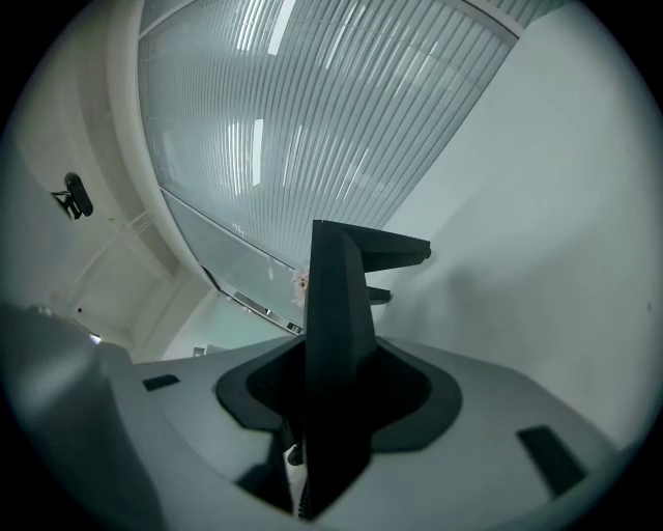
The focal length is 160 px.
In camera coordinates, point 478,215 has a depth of 140 mm.
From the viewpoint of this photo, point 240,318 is 2034 mm away.
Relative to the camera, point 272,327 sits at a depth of 2082 mm.
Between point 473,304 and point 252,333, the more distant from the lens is point 252,333.
